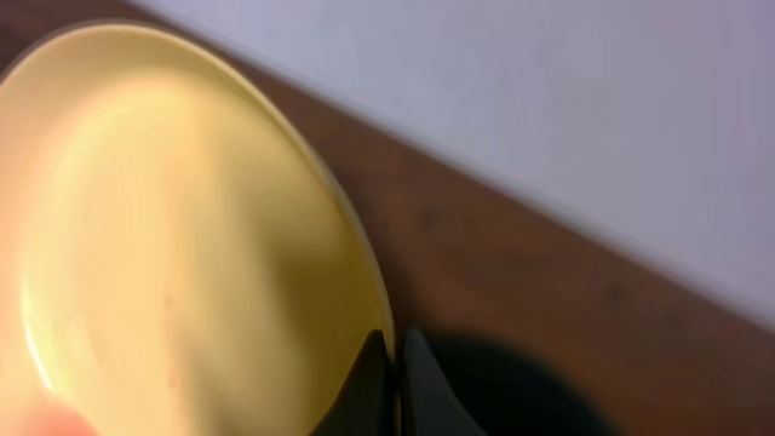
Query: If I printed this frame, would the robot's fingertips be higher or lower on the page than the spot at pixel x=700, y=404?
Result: In the frame, the robot's fingertips appear higher than the spot at pixel x=700, y=404.
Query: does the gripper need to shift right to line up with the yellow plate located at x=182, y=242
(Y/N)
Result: N
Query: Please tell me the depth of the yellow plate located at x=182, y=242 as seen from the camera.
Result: Looks like 123 millimeters.
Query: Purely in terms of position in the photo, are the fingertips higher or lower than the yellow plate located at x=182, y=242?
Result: The fingertips are lower in the photo.
